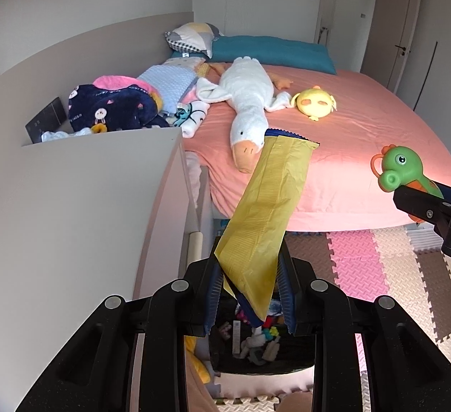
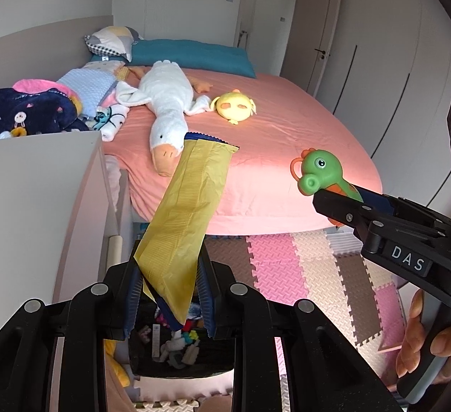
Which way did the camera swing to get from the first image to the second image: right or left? Right
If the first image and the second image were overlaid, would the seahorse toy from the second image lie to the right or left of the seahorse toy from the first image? Left
